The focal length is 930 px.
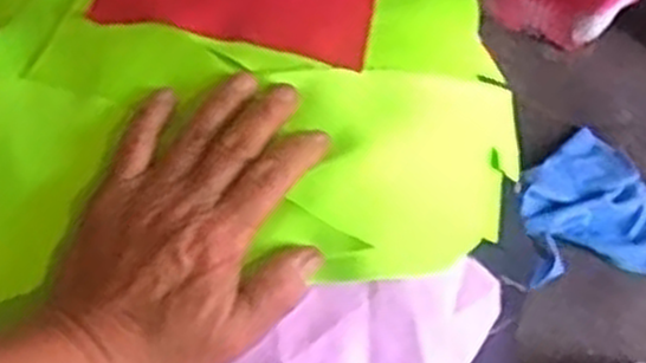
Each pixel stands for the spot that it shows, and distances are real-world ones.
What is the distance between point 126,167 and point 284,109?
7.9 cm

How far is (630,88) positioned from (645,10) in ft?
0.288

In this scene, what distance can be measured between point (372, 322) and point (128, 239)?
117 millimetres

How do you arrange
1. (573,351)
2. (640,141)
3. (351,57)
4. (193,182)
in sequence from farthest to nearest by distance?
1. (640,141)
2. (573,351)
3. (351,57)
4. (193,182)

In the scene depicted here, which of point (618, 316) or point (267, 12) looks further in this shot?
point (618, 316)

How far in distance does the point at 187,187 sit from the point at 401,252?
103 mm

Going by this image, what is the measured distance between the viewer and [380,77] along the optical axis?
476 millimetres

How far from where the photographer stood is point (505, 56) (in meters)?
1.038

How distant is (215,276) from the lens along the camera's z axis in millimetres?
402

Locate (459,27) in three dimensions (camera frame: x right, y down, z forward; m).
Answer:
(0.075, -0.085, 0.525)

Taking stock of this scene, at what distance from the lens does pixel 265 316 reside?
409 mm

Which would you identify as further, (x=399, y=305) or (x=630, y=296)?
(x=630, y=296)

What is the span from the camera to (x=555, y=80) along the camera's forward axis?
3.384 ft

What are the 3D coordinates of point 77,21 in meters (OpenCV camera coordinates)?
(-0.126, -0.082, 0.470)

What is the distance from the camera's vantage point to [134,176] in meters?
0.421

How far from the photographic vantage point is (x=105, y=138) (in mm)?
442

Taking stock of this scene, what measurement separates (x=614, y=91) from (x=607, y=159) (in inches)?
3.17

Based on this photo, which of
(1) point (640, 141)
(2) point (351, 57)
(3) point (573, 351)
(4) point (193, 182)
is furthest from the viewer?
(1) point (640, 141)

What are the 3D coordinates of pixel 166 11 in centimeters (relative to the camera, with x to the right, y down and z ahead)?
(-8.0, -8.7, 47.0)

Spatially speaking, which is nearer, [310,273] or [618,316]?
[310,273]

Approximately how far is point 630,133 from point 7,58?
0.744m

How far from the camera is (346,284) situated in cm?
42.8

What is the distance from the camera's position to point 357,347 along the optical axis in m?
0.428
